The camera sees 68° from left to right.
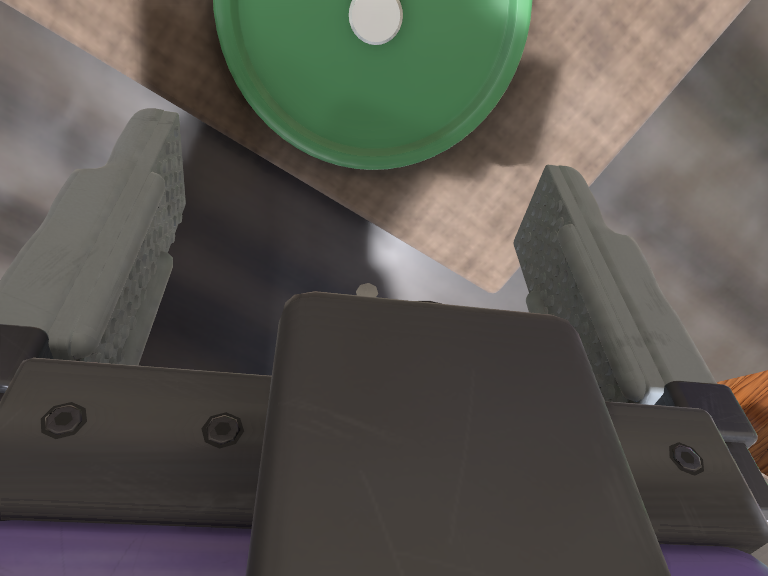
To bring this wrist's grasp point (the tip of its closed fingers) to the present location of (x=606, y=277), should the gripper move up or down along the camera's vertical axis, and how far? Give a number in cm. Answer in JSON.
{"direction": "down", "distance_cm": 2.6}

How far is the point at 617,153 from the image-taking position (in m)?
0.205

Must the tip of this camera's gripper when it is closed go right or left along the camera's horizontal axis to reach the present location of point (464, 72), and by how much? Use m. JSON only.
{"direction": "right", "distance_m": 0.031}

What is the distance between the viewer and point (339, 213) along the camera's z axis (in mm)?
220

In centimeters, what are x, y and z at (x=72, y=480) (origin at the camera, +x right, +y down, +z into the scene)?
(-3.3, 2.0, 6.0)

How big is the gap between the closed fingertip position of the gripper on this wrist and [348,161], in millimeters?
36

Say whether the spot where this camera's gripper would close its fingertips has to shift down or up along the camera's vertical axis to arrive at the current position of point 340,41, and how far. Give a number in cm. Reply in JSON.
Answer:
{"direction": "up", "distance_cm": 4.6}

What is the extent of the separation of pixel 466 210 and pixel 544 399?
16.4 cm

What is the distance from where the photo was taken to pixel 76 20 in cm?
17.0

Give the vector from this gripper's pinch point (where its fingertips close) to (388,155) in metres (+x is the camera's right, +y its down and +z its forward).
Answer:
(0.007, -0.015, 0.033)

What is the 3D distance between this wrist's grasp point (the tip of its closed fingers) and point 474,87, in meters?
0.056

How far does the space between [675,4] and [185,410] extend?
0.193 m

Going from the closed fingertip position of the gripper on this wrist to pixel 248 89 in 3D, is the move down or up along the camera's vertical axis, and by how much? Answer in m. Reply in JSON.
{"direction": "up", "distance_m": 0.033}

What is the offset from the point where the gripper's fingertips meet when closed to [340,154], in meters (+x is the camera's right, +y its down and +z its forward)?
(-0.009, -0.015, 0.032)

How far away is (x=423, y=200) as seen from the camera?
0.679 ft

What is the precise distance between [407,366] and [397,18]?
5.73 inches

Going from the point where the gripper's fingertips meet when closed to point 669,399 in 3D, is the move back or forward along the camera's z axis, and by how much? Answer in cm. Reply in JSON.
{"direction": "back", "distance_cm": 5.8}

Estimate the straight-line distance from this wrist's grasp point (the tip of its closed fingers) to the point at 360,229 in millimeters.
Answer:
68

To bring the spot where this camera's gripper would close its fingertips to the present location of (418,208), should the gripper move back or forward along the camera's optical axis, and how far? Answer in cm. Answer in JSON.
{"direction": "forward", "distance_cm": 5.3}

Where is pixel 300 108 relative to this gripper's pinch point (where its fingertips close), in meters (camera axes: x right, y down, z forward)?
(-0.021, -0.029, 0.025)
